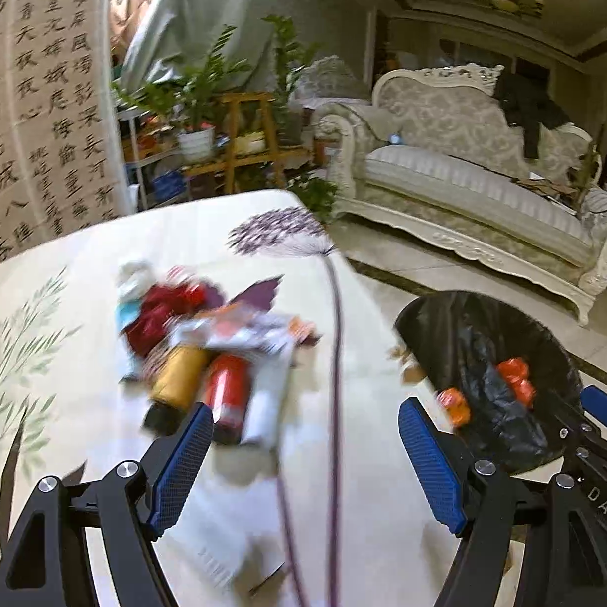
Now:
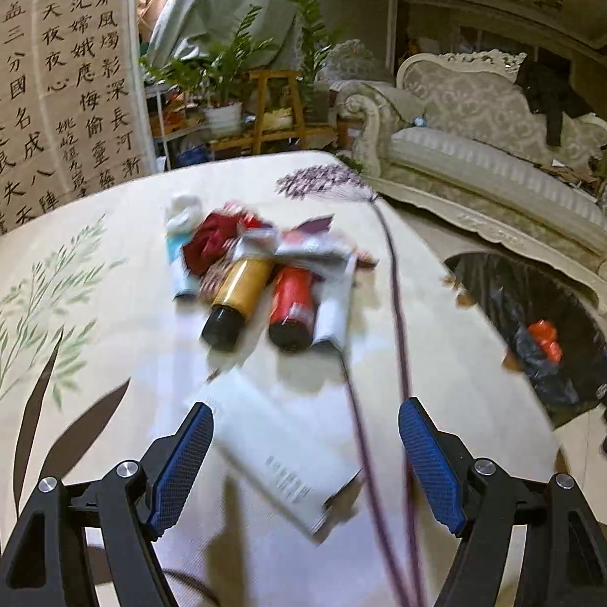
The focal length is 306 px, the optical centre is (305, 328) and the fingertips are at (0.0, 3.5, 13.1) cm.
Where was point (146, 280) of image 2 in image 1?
[99, 353]
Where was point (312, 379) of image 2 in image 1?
[243, 473]
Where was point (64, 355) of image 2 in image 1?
[30, 430]
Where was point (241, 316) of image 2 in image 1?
[176, 409]
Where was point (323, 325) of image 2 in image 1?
[252, 424]
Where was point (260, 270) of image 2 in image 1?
[196, 357]
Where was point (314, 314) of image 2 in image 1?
[243, 413]
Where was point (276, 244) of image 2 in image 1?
[207, 335]
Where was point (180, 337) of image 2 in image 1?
[127, 423]
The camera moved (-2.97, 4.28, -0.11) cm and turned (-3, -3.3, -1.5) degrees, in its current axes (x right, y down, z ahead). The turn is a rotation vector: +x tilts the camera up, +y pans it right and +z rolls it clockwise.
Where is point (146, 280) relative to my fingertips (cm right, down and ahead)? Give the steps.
In image 1: (99, 353)
Lens distortion: too large to triangulate
Depth by eye ≈ 21.3 cm
Right of the camera ≈ -12.4 cm
Down from the camera ≈ -3.8 cm
Offset = (right, down, depth) - fingertips = (-12.4, -3.8, 21.3) - (0.0, 3.5, 13.1) = (-12.4, -7.3, 8.2) cm
Between the fingers? no
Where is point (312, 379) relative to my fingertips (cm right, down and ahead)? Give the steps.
In image 1: (243, 473)
Lens distortion: too large to triangulate
Depth by eye ≈ 15.6 cm
Right of the camera = (x - centre x) * depth / focal length = (312 - 305) * 15.6 / 306 = 0.4 cm
Down from the camera = (y - centre y) * depth / focal length = (379 - 328) * 15.6 / 306 = 2.6 cm
Offset = (right, down, depth) - fingertips = (0.4, 2.6, 15.6) - (0.0, 3.5, 13.1) = (0.4, -0.9, 2.5) cm
Between the fingers? no
